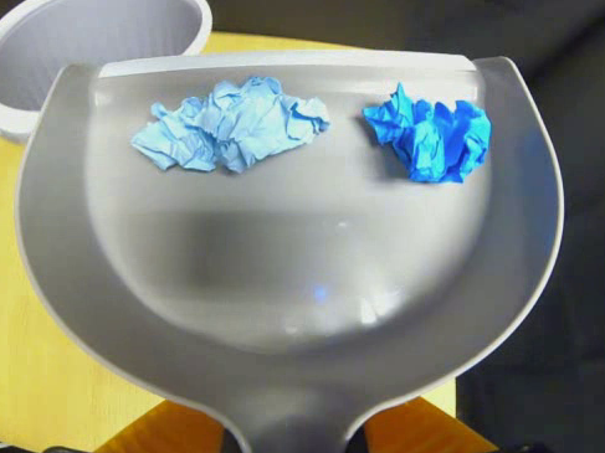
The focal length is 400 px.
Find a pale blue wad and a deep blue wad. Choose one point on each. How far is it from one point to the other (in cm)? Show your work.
Pale blue wad: pixel (229, 125), depth: about 15.7 cm
Deep blue wad: pixel (429, 137), depth: about 14.7 cm
Gap across the image: about 7.9 cm
Depth gap = 15.7 - 14.7 = 1.0 cm
Straight-line distance = sqrt(gap across the image^2 + depth gap^2) = sqrt(7.9^2 + 1.0^2) = 8.0 cm
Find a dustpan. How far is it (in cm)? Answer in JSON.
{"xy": [286, 236], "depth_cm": 15.4}
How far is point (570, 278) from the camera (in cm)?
58.6
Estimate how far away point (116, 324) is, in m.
0.122
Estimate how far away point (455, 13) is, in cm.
50.4
